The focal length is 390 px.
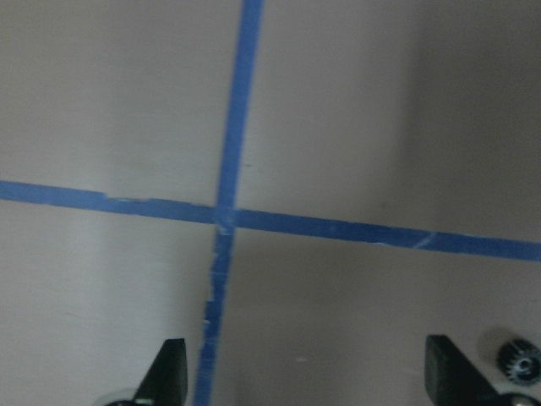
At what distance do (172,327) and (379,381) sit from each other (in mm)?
121

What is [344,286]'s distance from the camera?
0.702 ft

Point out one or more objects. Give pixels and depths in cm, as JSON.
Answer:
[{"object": "blue tape crossing", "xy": [225, 216], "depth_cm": 21.0}]

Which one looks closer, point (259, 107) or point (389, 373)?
point (259, 107)

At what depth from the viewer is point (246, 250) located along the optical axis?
0.696 feet

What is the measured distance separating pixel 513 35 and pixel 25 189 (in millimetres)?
263

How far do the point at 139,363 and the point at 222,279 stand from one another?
0.230ft

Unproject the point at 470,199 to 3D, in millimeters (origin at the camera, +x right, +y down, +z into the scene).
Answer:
(103, -3, 205)

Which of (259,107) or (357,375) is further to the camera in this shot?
(357,375)

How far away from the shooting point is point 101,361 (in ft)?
0.74

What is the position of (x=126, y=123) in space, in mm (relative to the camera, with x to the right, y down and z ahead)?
(-76, -42, 204)

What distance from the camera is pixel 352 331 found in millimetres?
218

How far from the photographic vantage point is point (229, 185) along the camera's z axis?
207 millimetres

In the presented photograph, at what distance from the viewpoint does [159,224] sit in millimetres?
211

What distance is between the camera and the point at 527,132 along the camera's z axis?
0.653ft

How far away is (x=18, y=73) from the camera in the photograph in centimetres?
20.1

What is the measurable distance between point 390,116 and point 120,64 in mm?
140
